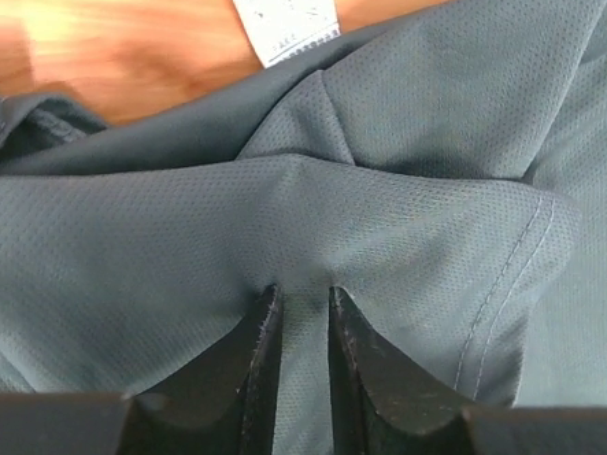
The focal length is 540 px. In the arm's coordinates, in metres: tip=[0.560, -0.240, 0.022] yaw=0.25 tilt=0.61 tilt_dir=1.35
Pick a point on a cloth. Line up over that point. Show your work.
Cloth: pixel (428, 165)
Where the gripper would land: (304, 300)
Gap right in the image ≈ 0.036 m
Gap up in the image ≈ 0.036 m
Image right, in the arm's axes = (cos(yaw), sin(yaw)) = (cos(0.25), sin(0.25)) = (0.969, 0.247)
Image up, in the arm's axes = (-sin(yaw), cos(yaw)) = (-0.247, 0.969)
Move = gap right × image right + gap up × image up = 0.036 × (0.969, 0.247) + 0.036 × (-0.247, 0.969) = (0.026, 0.044) m
Goal = tip + move = (0.560, -0.240) + (0.026, 0.044) = (0.586, -0.196) m
Distance to move = √(0.026² + 0.044²) = 0.051 m
Lined up before moving (within 0.02 m)? 0.051 ≥ 0.02, so no
